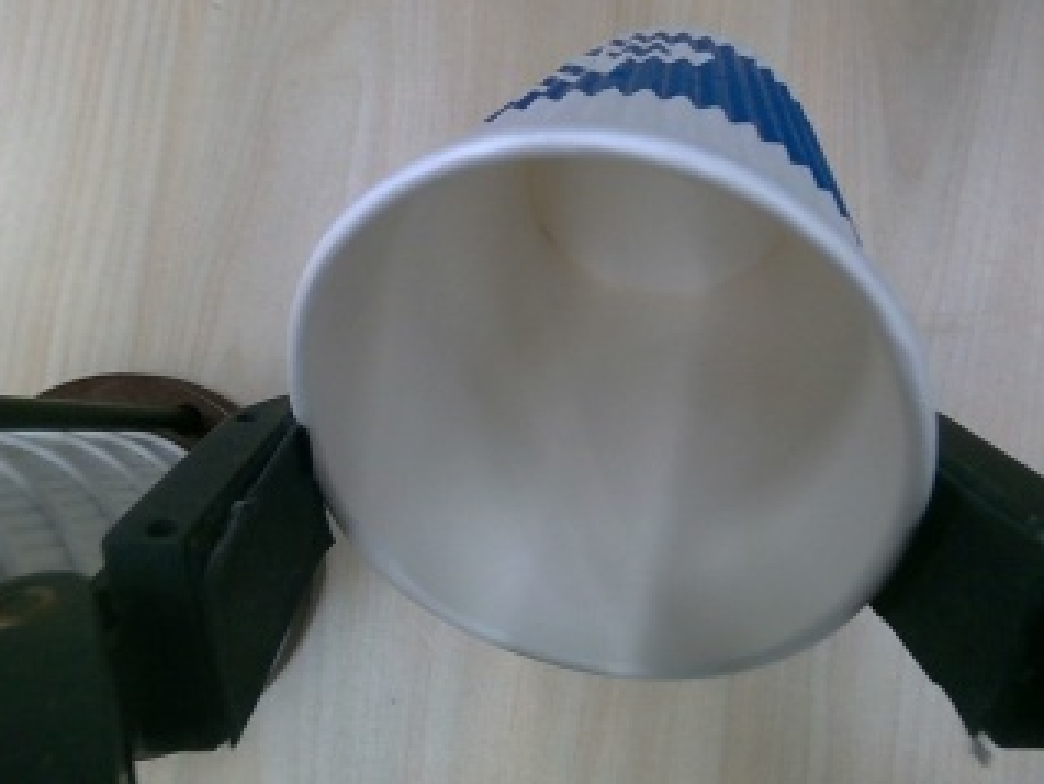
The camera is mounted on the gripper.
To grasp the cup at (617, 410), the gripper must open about 7 cm.
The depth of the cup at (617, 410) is 12 cm.
